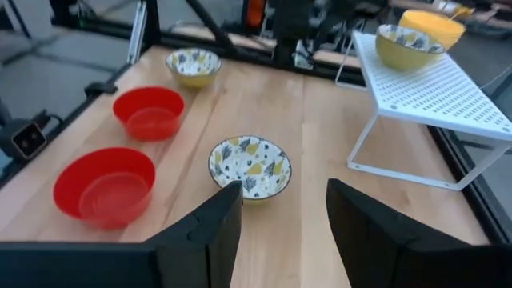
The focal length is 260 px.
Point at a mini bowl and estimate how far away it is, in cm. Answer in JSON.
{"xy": [248, 159], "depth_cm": 42.9}
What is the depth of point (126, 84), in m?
0.576
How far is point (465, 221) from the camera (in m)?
0.425
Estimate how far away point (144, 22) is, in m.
0.665
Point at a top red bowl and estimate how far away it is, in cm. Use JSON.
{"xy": [150, 106], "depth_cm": 51.2}
